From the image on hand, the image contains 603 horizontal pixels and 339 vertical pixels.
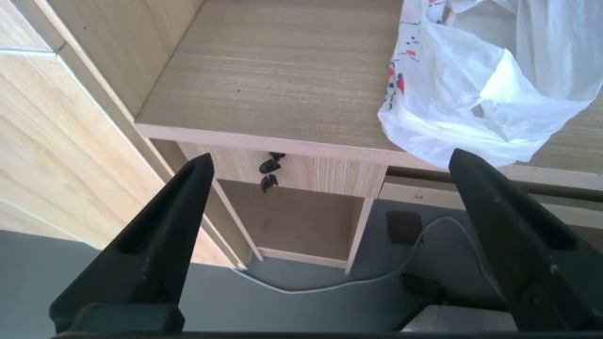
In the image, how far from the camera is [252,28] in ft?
1.380

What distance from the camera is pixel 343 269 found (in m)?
0.853

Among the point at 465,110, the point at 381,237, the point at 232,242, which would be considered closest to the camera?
the point at 465,110

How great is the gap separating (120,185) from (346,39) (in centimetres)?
38.4

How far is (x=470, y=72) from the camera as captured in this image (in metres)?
0.198

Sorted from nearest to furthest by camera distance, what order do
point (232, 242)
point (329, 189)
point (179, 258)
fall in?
point (179, 258), point (329, 189), point (232, 242)

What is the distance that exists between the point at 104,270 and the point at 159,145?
347 mm

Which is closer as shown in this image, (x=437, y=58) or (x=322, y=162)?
(x=437, y=58)

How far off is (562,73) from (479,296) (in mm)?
690

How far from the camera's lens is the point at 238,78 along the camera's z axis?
36.9 centimetres

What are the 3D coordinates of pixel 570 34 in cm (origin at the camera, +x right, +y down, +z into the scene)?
(26.7, -14.1, 30.1)

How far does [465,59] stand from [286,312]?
0.758 meters

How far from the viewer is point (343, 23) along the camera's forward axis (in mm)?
420

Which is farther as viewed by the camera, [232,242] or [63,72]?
[232,242]

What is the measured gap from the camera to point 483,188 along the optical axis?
0.333ft

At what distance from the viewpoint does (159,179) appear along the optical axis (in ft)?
1.383

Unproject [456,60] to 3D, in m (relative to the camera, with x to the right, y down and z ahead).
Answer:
(0.106, -0.079, 0.206)

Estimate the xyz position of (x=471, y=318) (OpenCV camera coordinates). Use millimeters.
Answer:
(432, 359, 770)

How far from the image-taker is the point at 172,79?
37.3 centimetres

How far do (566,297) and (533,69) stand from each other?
360 mm

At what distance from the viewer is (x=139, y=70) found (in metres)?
0.343

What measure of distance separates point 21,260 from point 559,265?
1246 mm

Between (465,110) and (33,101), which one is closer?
(465,110)
